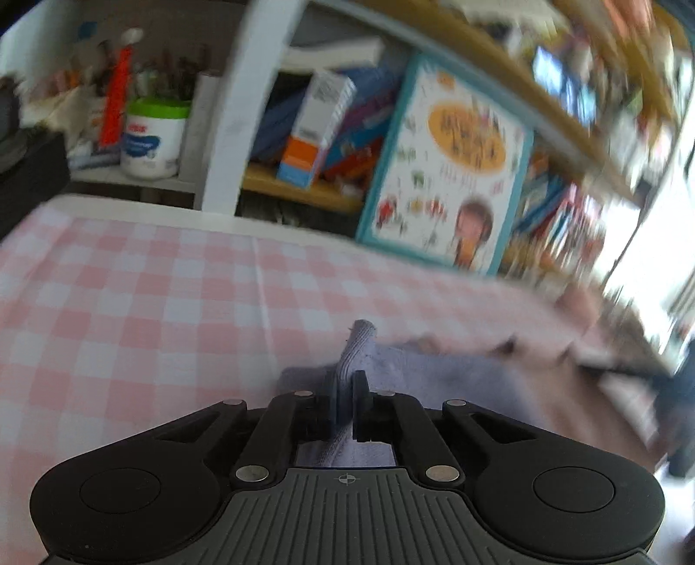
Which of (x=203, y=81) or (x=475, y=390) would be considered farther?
(x=203, y=81)

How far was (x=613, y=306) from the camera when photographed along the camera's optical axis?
0.62 meters

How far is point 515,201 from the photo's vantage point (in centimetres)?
45.4

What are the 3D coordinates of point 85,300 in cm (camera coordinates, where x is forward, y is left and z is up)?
(16.9, 18.1, -0.1)

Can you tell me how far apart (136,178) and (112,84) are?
0.13 m

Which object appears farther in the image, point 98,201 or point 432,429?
point 98,201

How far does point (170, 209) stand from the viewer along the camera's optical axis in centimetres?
30.9

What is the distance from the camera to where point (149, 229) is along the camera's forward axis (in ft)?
0.87

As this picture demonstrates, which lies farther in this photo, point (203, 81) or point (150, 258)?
point (203, 81)

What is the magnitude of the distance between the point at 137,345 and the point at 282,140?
32.4cm

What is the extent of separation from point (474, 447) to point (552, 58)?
1.968 feet

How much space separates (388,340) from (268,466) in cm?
21.3

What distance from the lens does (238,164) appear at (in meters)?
0.31

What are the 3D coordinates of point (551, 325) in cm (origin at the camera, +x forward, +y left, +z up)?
(45.8, -33.4, -4.2)

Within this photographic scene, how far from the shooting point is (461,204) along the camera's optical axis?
0.42m

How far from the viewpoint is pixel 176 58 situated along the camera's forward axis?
36.2 centimetres

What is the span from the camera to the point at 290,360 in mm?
210

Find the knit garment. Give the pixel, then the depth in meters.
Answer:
[435,374], 0.223 meters
